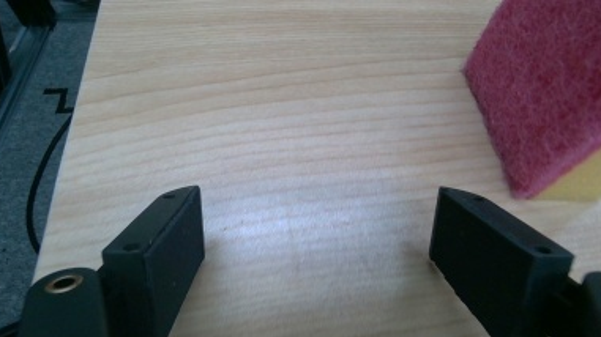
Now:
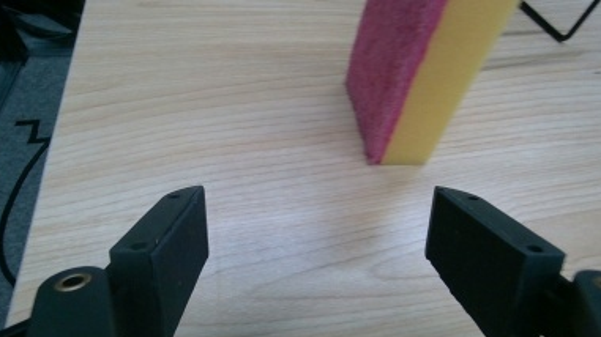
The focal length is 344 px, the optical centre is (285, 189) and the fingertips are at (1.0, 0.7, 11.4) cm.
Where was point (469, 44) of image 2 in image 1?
out of view
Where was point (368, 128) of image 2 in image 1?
[507, 142]
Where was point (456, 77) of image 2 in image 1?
out of view
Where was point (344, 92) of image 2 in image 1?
[464, 83]
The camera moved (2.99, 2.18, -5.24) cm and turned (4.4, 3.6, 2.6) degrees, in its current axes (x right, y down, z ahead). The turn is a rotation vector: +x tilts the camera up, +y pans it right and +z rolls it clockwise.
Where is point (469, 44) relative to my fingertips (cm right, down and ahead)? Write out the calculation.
Same point in image 1: out of view, so can't triangulate
Estimated depth ≈ 12.0 cm
Right of the camera = (x − centre x) × depth / focal length = (469 − 285) × 12.0 / 344 = 6.4 cm
Down from the camera = (y − centre y) × depth / focal length = (44 − 189) × 12.0 / 344 = -5.1 cm
From the fingertips = (right, down, depth) − fingertips = (6.4, -5.1, 12.0) − (1.0, 0.7, 11.4) = (5.4, -5.8, 0.6) cm
Between the fingers? no
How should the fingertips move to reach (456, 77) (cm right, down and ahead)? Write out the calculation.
Same point in image 1: out of view, so can't triangulate
Estimated depth ≈ 13.1 cm
Right of the camera = (x − centre x) × depth / focal length = (456 − 285) × 13.1 / 344 = 6.5 cm
Down from the camera = (y − centre y) × depth / focal length = (77 − 189) × 13.1 / 344 = -4.3 cm
From the fingertips = (right, down, depth) − fingertips = (6.5, -4.3, 13.1) − (1.0, 0.7, 11.4) = (5.5, -5.0, 1.7) cm
Between the fingers? no
